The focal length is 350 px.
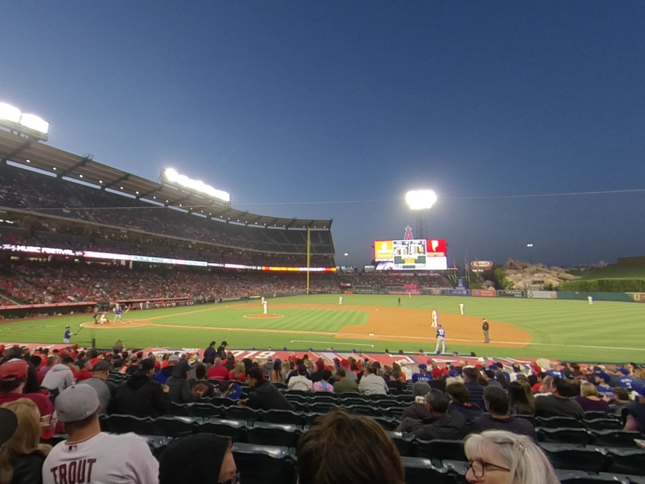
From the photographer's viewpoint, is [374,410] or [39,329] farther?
[39,329]

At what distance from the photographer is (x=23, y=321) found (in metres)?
26.1

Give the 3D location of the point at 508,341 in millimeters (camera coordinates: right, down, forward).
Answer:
(10835, 6000, 22919)

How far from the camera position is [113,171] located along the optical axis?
44.6m

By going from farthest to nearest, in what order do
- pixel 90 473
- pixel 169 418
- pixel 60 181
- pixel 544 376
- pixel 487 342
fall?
pixel 60 181 > pixel 487 342 > pixel 544 376 > pixel 169 418 > pixel 90 473

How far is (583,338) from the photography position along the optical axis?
77.9 feet

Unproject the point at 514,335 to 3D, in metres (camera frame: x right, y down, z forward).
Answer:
(12.20, 6.15, 24.99)

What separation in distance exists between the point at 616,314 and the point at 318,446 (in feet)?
148

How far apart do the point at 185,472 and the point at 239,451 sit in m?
1.49

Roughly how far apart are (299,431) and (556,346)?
70.0 feet

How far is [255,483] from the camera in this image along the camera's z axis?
3413mm

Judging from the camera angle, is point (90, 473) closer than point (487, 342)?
Yes

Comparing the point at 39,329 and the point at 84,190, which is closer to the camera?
the point at 39,329

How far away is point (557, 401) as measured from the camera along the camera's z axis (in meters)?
6.31

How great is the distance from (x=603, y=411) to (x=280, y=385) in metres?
6.41

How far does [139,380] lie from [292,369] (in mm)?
5959

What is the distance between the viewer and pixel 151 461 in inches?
81.4

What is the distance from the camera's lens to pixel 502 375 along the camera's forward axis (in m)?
9.97

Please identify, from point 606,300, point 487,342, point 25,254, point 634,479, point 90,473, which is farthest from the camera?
point 606,300

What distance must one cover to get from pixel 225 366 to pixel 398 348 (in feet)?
40.5

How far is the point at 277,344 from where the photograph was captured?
19997 mm

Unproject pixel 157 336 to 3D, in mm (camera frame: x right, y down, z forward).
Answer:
(-10965, 6189, 21761)

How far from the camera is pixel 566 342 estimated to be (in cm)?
2236
